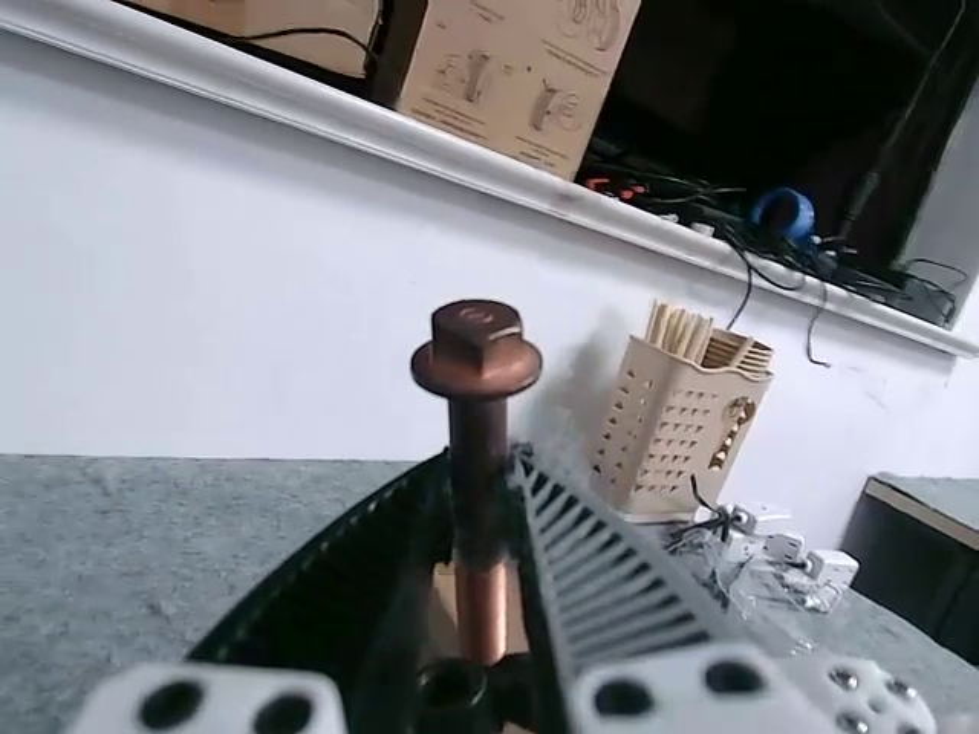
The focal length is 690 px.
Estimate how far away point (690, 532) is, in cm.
59.1
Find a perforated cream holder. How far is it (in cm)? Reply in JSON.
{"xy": [678, 419], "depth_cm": 61.8}
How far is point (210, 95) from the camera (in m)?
0.394
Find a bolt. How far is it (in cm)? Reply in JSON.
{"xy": [478, 360], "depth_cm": 10.3}
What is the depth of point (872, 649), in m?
0.534
